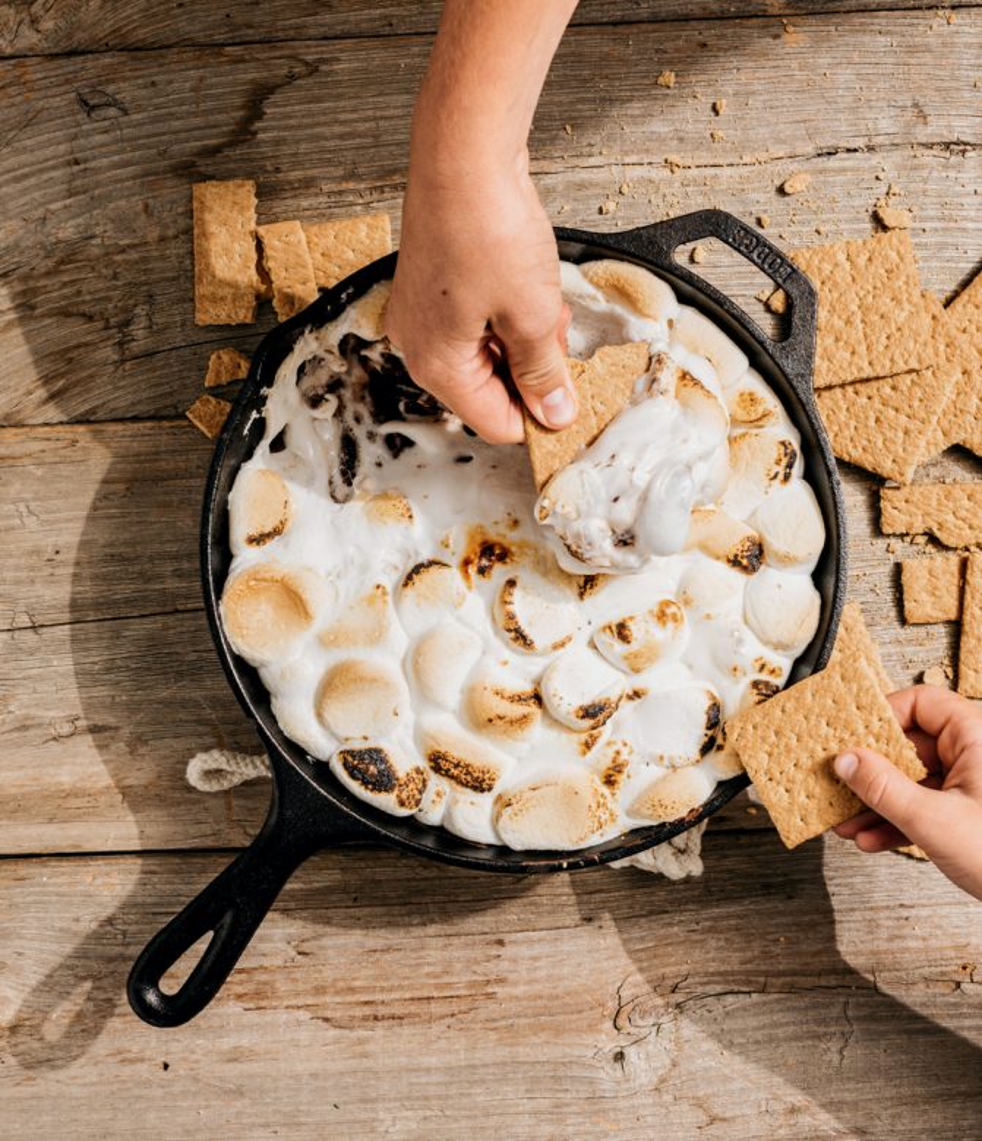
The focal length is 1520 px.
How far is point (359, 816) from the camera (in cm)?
61.7
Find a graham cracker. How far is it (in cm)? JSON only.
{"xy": [817, 739], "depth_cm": 62.7}
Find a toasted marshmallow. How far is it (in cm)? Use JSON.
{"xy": [555, 812], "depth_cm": 62.1}
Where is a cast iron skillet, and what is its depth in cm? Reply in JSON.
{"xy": [315, 784], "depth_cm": 61.4}
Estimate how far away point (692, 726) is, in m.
0.623
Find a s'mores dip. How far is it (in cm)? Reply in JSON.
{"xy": [524, 572], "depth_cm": 62.1}
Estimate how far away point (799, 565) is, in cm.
63.5
